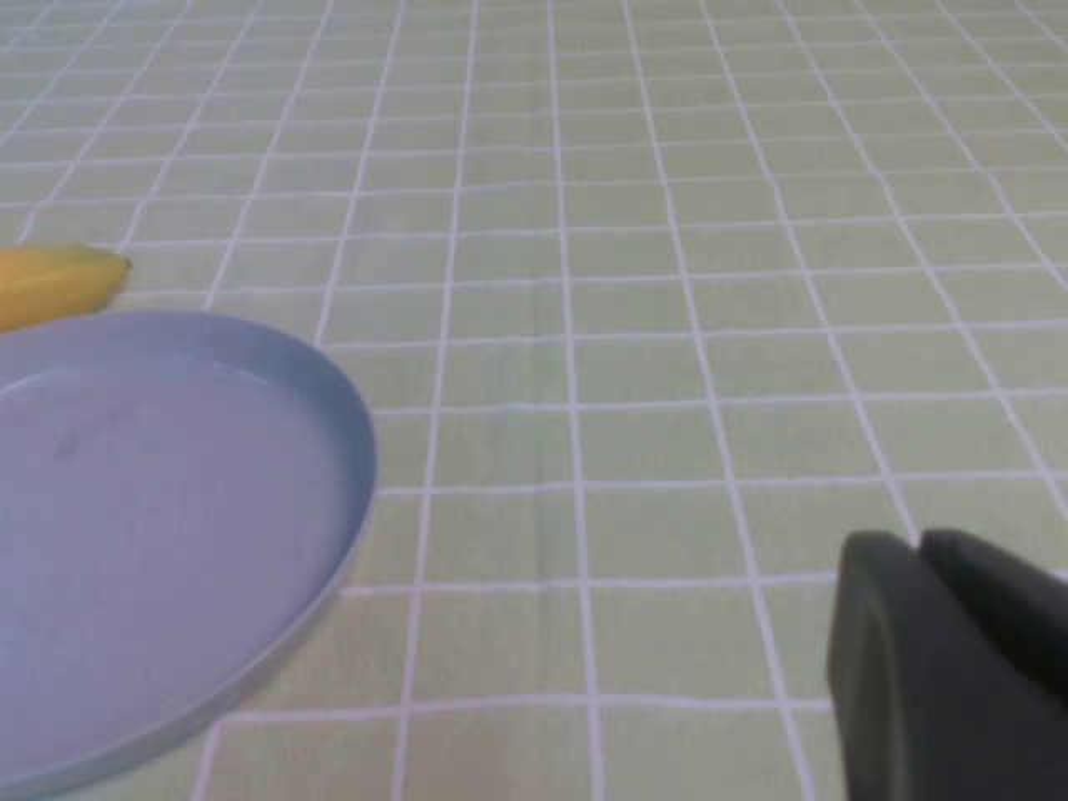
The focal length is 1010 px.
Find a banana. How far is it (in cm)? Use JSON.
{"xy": [50, 282], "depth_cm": 37.2}
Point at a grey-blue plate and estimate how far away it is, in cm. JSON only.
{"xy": [187, 454], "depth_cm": 33.9}
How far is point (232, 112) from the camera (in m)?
0.55
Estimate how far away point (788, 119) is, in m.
0.52
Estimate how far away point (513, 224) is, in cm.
45.0
